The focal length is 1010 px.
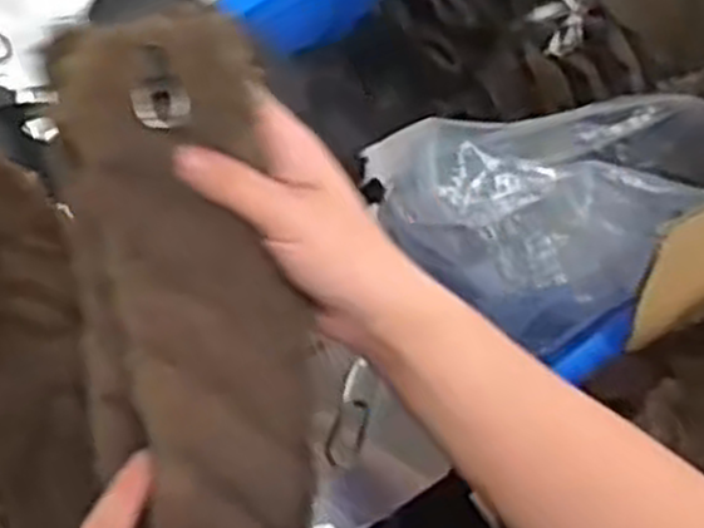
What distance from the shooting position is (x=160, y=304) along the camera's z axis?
0.38 metres

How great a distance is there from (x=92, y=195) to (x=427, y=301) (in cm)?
14.7

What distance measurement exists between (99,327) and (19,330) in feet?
0.39

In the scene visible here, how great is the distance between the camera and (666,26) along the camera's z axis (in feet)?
2.44

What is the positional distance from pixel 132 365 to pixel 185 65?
0.399 feet

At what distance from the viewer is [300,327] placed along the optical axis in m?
0.43

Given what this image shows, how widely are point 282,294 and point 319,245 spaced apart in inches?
1.08

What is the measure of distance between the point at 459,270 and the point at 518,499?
311mm

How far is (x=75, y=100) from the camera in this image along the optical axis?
376 mm

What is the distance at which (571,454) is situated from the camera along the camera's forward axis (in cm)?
44.1

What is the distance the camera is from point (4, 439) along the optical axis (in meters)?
0.46

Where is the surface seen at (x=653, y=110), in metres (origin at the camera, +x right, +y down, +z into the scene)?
(0.184, -0.099, 0.704)

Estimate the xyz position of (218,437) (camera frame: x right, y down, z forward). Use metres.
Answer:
(-0.054, 0.068, 0.393)

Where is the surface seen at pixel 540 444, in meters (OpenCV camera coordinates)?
(0.072, 0.074, 0.442)

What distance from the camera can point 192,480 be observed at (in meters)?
0.38

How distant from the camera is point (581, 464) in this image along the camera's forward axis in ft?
1.45

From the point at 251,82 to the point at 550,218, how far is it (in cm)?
29.3

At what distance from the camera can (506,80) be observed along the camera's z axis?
2.729 feet
